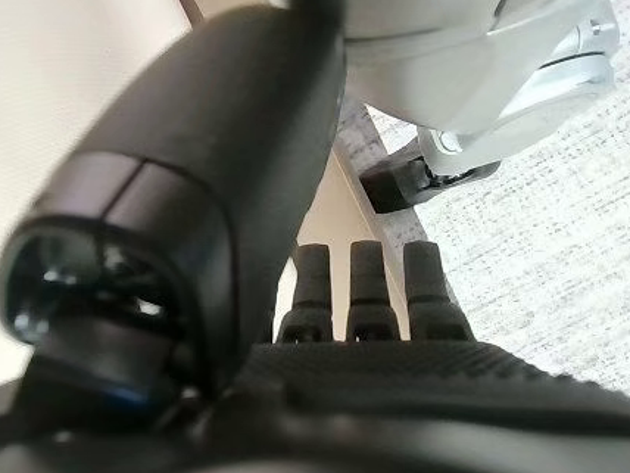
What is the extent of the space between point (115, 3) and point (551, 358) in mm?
645

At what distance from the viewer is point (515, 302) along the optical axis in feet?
1.94

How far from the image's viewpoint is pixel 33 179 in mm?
326

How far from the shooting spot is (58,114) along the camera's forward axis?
35.0cm

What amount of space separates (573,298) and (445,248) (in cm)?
16.4

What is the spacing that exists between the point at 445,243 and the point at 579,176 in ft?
0.58

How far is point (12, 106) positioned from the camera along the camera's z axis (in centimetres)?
33.6

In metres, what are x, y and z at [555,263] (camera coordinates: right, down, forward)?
(0.303, 0.033, 0.576)

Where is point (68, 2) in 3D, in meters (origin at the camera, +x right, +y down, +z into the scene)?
(-0.220, -0.209, 0.388)

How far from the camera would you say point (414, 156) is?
2.018 ft

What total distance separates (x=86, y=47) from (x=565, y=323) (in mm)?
618

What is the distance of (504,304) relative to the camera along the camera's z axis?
1.946ft

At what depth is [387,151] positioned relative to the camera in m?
0.62

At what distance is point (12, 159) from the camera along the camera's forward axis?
0.33 metres

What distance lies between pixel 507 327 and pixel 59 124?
1.832 ft

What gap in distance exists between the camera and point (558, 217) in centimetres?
57.1

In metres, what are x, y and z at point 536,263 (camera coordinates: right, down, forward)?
(0.282, 0.034, 0.581)
